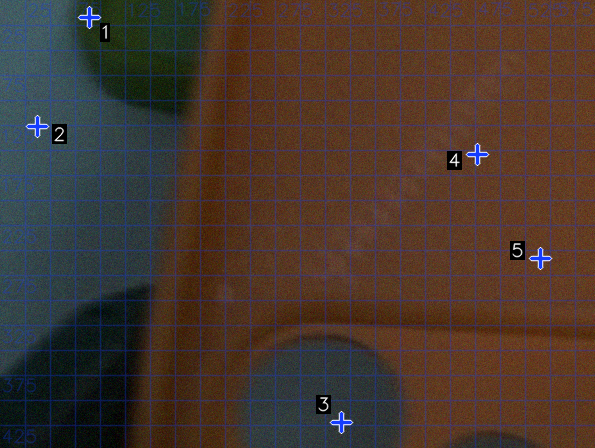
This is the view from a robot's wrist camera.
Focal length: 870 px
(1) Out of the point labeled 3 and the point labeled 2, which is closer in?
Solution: the point labeled 3
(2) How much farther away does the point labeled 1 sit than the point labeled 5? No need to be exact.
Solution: 102 mm
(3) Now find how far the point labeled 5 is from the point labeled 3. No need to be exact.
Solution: 87 mm
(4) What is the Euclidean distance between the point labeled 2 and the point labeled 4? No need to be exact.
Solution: 124 mm
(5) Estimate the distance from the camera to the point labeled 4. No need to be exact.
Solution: 88 mm
